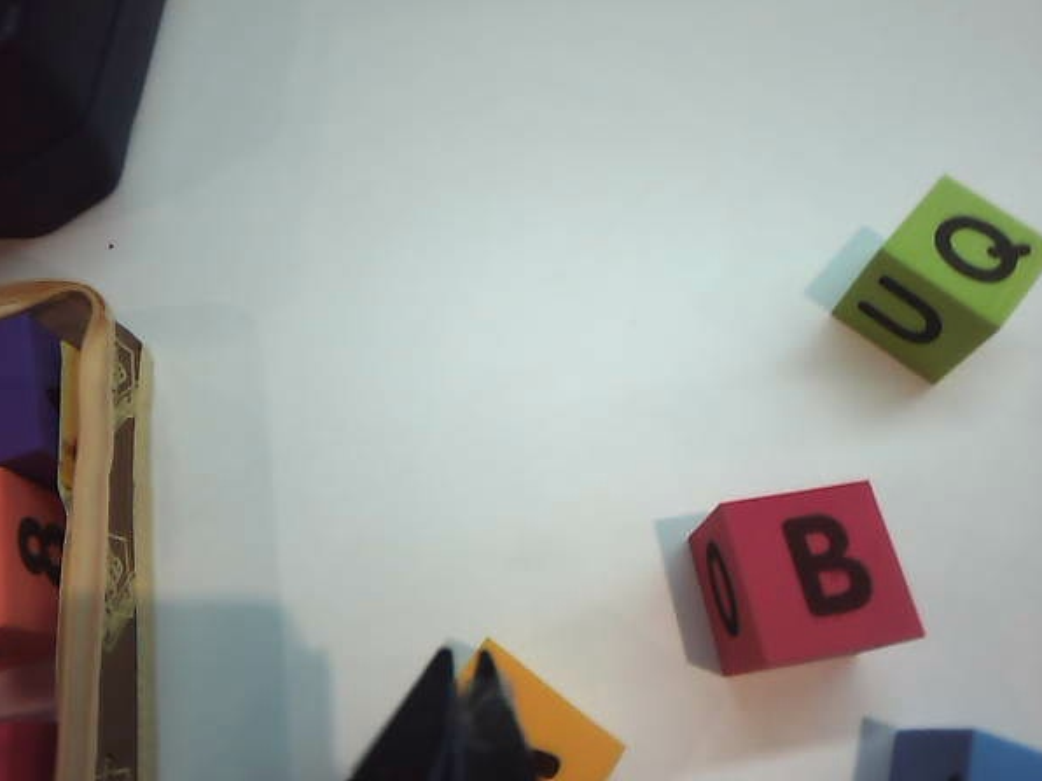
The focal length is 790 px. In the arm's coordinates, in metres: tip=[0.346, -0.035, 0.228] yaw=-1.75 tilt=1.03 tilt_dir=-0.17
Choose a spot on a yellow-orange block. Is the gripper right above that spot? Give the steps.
Yellow-orange block: at (577, 750)
Going straight down, the gripper lands at: (505, 774)
Error right in the image ~ 0.022 m
Error up in the image ~ 0.003 m
Image right, in the arm's axes = (cos(yaw), sin(yaw)) = (cos(-1.75), sin(-1.75)) = (-0.178, -0.984)
Image up, in the arm's axes = (-sin(yaw), cos(yaw)) = (0.984, -0.178)
Move = error right * image right + error up * image up = 0.022 * (-0.178, -0.984) + 0.003 * (0.984, -0.178) = (-0.001, -0.022) m
Goal = tip + move = (0.346, -0.035) + (-0.001, -0.022) = (0.345, -0.057) m
Length of the move = sqrt((-0.001)**2 + (-0.022)**2) = 0.022 m
Lined up (within 0.02 m)? 0.022 >= 0.02, so no
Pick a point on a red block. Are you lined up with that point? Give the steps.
Red block: at (13, 750)
Going straight down, the gripper lands at: (505, 774)
Error right in the image ~ -0.131 m
Error up in the image ~ -0.001 m
Image right, in the arm's axes = (cos(yaw), sin(yaw)) = (cos(-1.75), sin(-1.75)) = (-0.178, -0.984)
Image up, in the arm's axes = (-sin(yaw), cos(yaw)) = (0.984, -0.178)
Move = error right * image right + error up * image up = -0.131 * (-0.178, -0.984) + (-0.001) * (0.984, -0.178) = (0.022, 0.129) m
Goal = tip + move = (0.346, -0.035) + (0.022, 0.129) = (0.368, 0.094) m
Length of the move = sqrt(0.022**2 + 0.129**2) = 0.131 m
Lined up (within 0.02 m)? 0.131 >= 0.02, so no
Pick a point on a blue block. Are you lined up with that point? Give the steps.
Blue block: at (927, 753)
Going straight down, the gripper lands at: (505, 774)
Error right in the image ~ 0.132 m
Error up in the image ~ 0.008 m
Image right, in the arm's axes = (cos(yaw), sin(yaw)) = (cos(-1.75), sin(-1.75)) = (-0.178, -0.984)
Image up, in the arm's axes = (-sin(yaw), cos(yaw)) = (0.984, -0.178)
Move = error right * image right + error up * image up = 0.132 * (-0.178, -0.984) + 0.008 * (0.984, -0.178) = (-0.016, -0.131) m
Goal = tip + move = (0.346, -0.035) + (-0.016, -0.131) = (0.330, -0.166) m
Length of the move = sqrt((-0.016)**2 + (-0.131)**2) = 0.132 m
Lined up (within 0.02 m)? 0.132 >= 0.02, so no
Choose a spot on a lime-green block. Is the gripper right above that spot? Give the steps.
Lime-green block: at (892, 308)
Going straight down, the gripper lands at: (505, 774)
Error right in the image ~ 0.148 m
Error up in the image ~ 0.166 m
Image right, in the arm's axes = (cos(yaw), sin(yaw)) = (cos(-1.75), sin(-1.75)) = (-0.178, -0.984)
Image up, in the arm's axes = (-sin(yaw), cos(yaw)) = (0.984, -0.178)
Move = error right * image right + error up * image up = 0.148 * (-0.178, -0.984) + 0.166 * (0.984, -0.178) = (0.137, -0.175) m
Goal = tip + move = (0.346, -0.035) + (0.137, -0.175) = (0.483, -0.210) m
Length of the move = sqrt(0.137**2 + (-0.175)**2) = 0.222 m
Lined up (within 0.02 m)? 0.222 >= 0.02, so no
